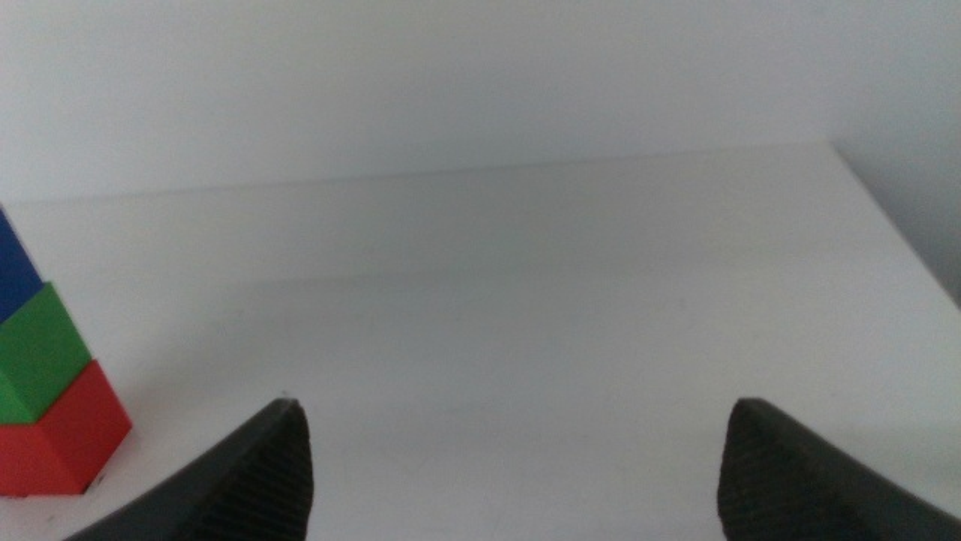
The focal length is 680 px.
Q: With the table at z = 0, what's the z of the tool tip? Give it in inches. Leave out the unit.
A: 6.8
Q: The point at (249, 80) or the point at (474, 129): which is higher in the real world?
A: point at (249, 80)
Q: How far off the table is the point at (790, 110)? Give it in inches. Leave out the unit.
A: 1.2
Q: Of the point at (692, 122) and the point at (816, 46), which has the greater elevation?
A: point at (816, 46)
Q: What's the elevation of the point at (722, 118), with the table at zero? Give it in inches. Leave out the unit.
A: 1.1
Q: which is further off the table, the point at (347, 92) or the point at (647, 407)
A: point at (347, 92)
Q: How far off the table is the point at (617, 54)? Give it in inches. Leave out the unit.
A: 3.5
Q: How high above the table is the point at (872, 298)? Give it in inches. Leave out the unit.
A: 0.0
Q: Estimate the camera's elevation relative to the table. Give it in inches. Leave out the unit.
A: 10.4
